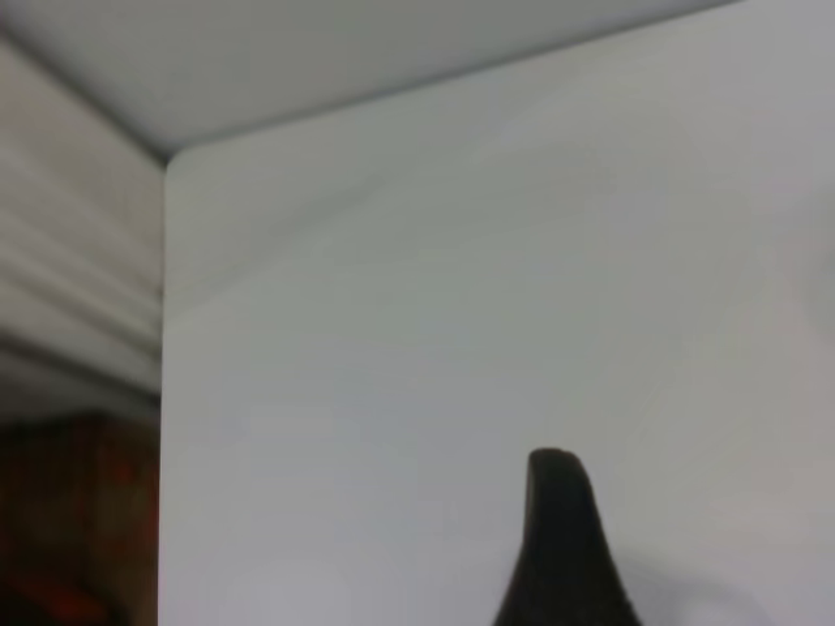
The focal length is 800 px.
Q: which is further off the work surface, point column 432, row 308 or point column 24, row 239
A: Point column 24, row 239.
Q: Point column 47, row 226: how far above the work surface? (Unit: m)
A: 0.120m.
